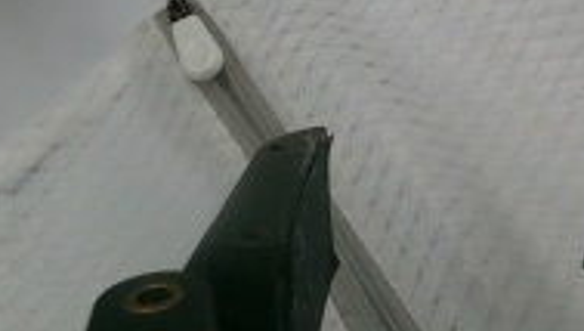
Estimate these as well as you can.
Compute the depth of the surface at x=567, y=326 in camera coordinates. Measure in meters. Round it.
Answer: 0.13 meters.
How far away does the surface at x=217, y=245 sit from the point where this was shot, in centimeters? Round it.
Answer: 7 centimeters.
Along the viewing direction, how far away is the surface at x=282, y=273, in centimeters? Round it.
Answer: 7 centimeters.
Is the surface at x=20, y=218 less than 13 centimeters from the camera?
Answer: Nope.
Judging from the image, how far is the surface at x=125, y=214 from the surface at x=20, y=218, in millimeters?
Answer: 28 millimeters.
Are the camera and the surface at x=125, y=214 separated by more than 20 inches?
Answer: Nope.
